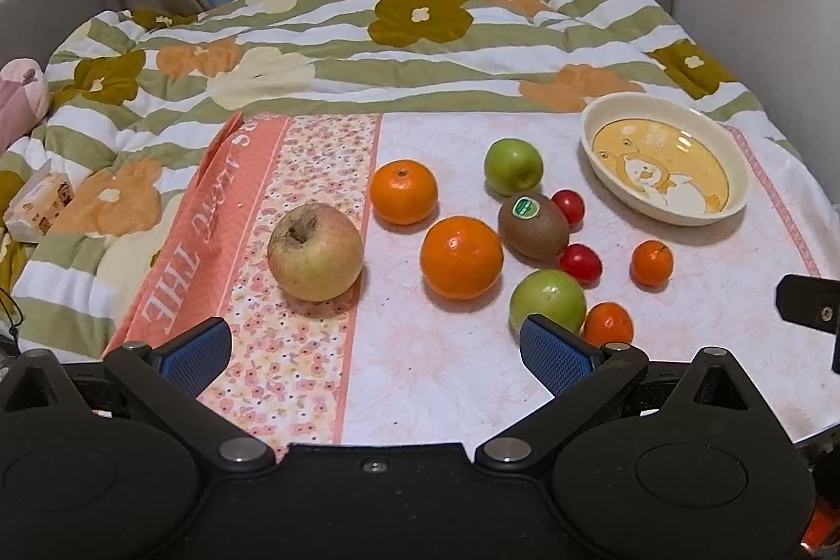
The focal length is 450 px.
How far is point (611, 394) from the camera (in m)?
0.074
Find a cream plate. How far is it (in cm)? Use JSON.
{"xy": [664, 157], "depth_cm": 40.7}
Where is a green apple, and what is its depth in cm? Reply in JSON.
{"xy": [510, 166], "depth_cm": 37.4}
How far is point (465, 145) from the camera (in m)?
0.461
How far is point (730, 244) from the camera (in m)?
0.328
